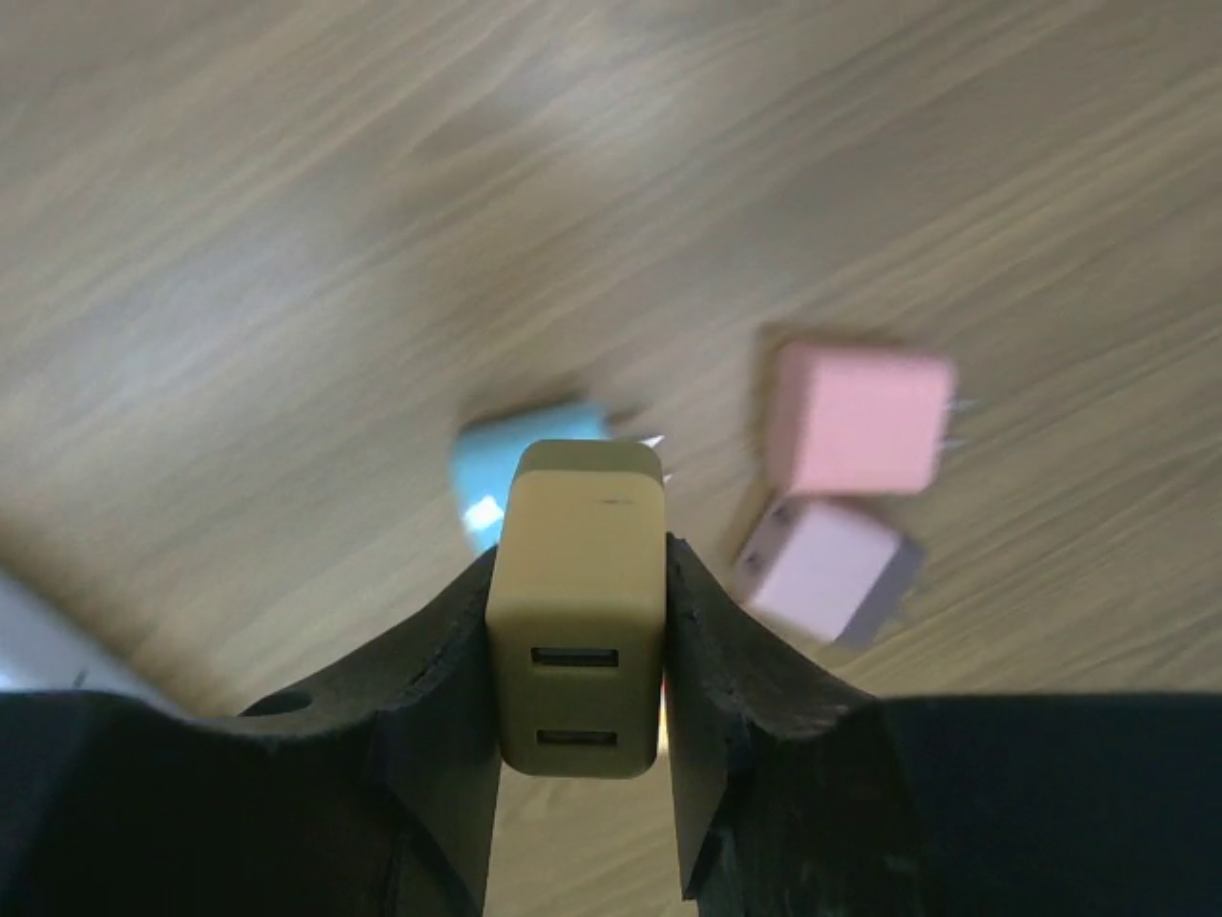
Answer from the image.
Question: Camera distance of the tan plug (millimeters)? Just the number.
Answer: 120

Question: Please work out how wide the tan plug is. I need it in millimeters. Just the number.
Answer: 25

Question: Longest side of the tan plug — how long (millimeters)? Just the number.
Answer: 56

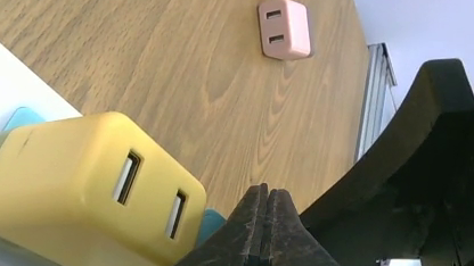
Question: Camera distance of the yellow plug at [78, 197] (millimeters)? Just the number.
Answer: 85

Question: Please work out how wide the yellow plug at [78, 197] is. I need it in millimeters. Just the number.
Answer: 50

